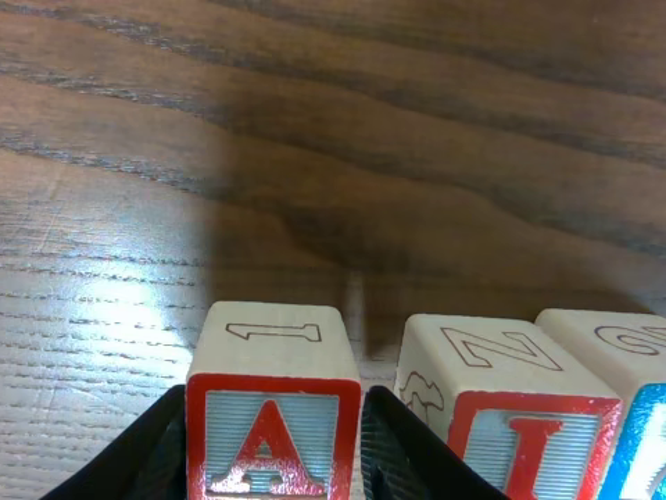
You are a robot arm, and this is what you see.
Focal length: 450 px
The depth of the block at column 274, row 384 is 0.072m.
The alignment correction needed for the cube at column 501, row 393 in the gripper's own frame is 0.039m right and 0.018m up.
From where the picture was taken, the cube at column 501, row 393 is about 0.074m away.
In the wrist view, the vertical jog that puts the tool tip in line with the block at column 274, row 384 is 0.022m up.
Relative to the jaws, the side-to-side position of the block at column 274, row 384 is 0.001m right.
